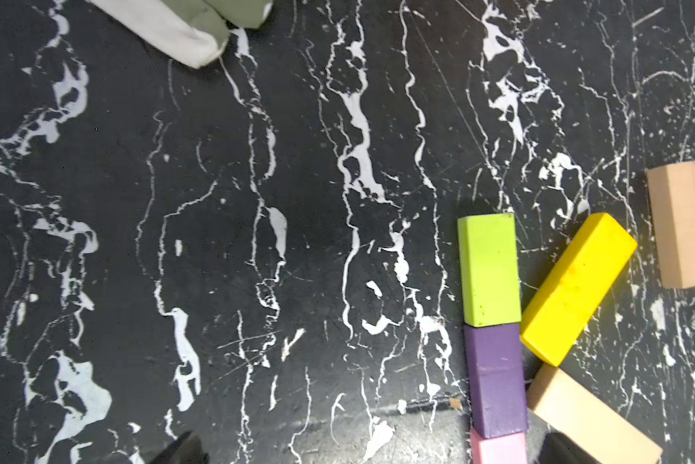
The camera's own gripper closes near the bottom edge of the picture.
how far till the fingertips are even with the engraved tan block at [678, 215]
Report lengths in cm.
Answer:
About 14.5 cm.
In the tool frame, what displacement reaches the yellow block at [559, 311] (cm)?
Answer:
Right 10.9 cm, then down 3.1 cm, then forward 10.8 cm.
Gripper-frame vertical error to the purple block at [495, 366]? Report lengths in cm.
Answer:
Down 5.4 cm.
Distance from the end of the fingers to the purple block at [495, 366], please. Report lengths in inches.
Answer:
About 4.9 in.
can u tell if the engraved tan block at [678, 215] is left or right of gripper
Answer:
Right.
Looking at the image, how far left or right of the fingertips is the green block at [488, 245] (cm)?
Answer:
Right 6.4 cm.
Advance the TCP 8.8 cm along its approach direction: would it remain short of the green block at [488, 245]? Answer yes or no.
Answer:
Yes.
